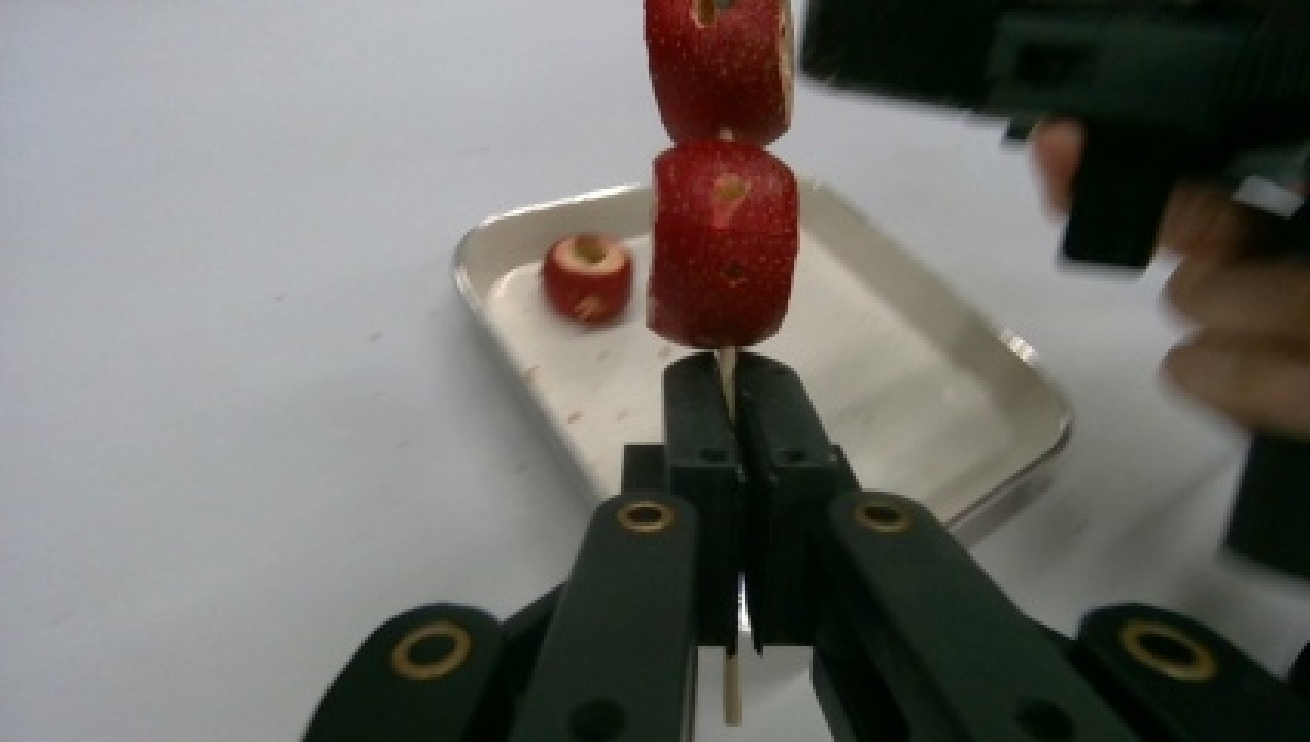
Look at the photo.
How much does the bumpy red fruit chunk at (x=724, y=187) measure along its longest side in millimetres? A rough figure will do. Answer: 26mm.
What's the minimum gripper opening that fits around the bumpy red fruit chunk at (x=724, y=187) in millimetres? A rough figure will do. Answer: It's about 17mm across.
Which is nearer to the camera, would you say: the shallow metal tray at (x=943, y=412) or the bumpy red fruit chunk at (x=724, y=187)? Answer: It's the bumpy red fruit chunk.
